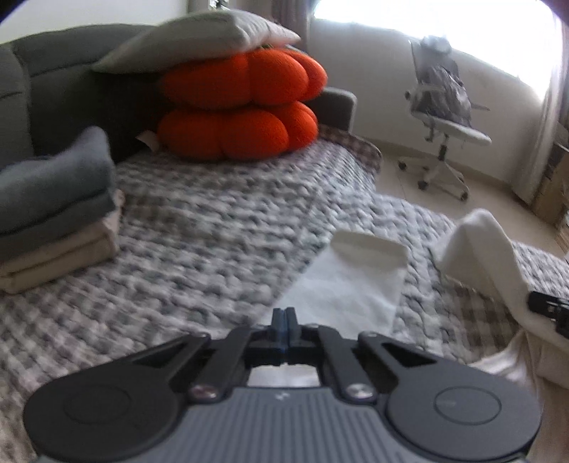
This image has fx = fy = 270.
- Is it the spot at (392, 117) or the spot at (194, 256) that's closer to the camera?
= spot at (194, 256)
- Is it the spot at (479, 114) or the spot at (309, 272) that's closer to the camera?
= spot at (309, 272)
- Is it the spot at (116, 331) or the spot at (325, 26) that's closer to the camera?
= spot at (116, 331)
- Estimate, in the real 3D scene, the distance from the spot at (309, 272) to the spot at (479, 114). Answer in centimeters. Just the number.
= 242.0
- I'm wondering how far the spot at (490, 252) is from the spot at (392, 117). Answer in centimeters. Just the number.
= 212.9
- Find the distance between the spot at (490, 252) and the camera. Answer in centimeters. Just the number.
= 19.8
